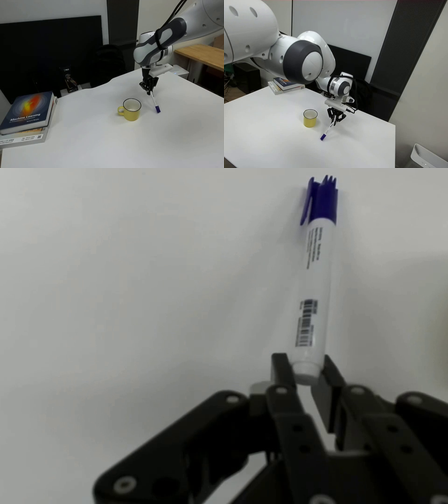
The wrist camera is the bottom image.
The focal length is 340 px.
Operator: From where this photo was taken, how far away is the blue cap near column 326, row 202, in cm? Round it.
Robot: About 19 cm
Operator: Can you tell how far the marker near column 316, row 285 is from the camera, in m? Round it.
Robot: About 0.17 m
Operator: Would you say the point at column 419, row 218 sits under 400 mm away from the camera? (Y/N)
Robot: Y
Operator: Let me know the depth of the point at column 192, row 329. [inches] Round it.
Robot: About 9 in
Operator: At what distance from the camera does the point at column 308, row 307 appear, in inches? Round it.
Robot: About 7 in
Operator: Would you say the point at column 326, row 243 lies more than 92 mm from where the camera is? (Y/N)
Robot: Y
